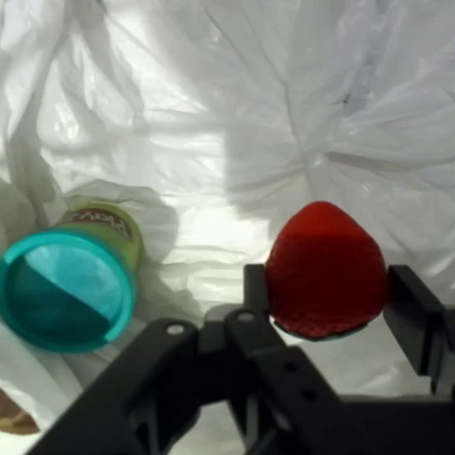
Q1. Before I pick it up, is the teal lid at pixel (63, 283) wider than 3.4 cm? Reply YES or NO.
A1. YES

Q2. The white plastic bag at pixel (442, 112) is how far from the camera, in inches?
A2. 7.5 in from the camera.

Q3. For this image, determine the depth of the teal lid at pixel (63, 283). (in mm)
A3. Estimated at 172 mm.

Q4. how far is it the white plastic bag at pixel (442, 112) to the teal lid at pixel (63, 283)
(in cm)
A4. approx 16.4 cm

